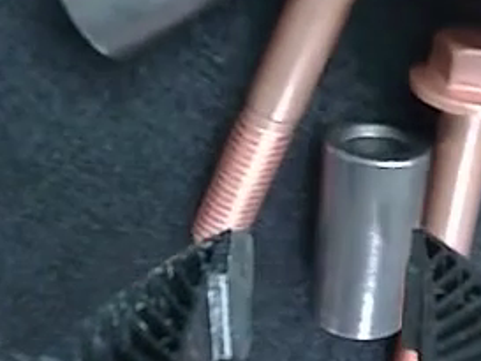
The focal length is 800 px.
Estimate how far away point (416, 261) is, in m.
0.121
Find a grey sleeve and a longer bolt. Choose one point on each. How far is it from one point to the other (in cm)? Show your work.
Grey sleeve: at (369, 231), depth ≈ 14.7 cm
Longer bolt: at (307, 44), depth ≈ 13.9 cm
Gap in the image plane ≈ 3.6 cm
Depth gap = 14.7 - 13.9 = 0.8 cm
Straight-line distance = √(gap in the image plane² + depth gap²) = √(3.6² + 0.8²) = 3.7 cm
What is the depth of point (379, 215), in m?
0.146
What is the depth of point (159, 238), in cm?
16.0
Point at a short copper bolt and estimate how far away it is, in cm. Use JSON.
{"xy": [466, 152], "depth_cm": 14.7}
